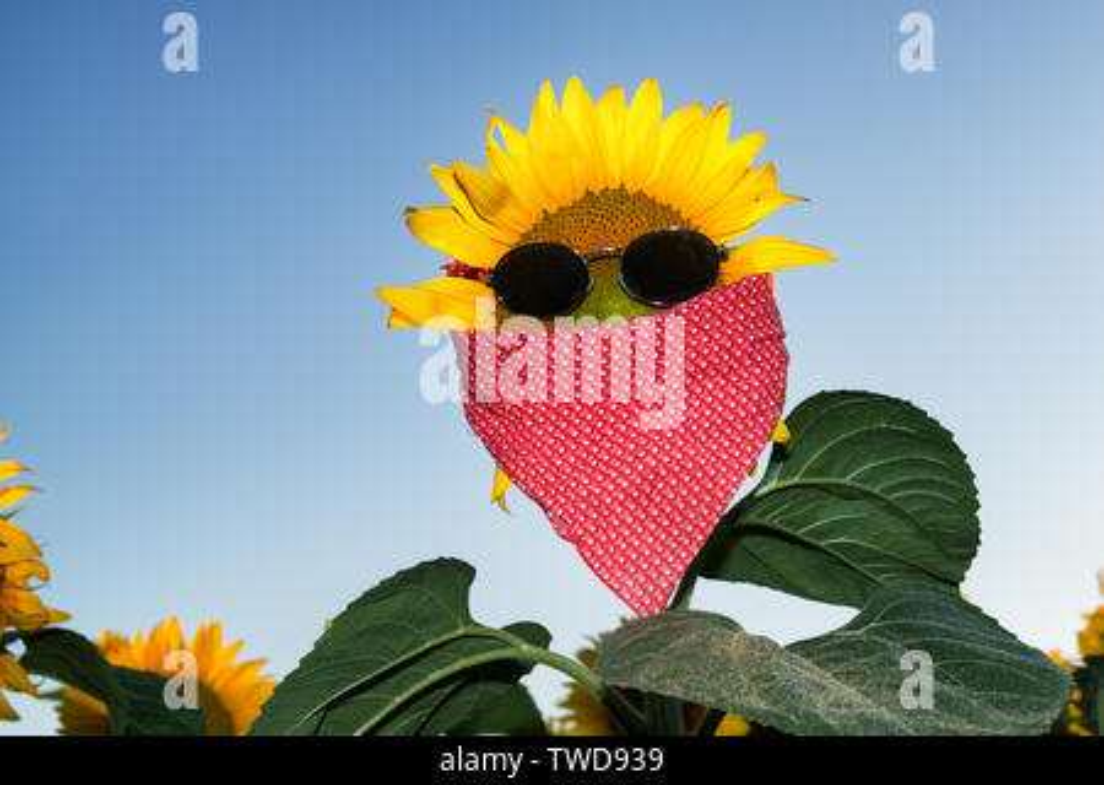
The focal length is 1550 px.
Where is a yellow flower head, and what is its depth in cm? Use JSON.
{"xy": [594, 195], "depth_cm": 99.8}
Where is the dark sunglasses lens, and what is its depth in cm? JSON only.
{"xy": [668, 266], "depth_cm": 92.2}
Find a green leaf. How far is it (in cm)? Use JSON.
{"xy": [847, 668], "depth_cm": 75.6}
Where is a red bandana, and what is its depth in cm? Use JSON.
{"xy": [634, 425], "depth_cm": 90.7}
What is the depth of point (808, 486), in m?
0.997
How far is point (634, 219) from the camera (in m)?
1.003
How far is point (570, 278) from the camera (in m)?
0.930
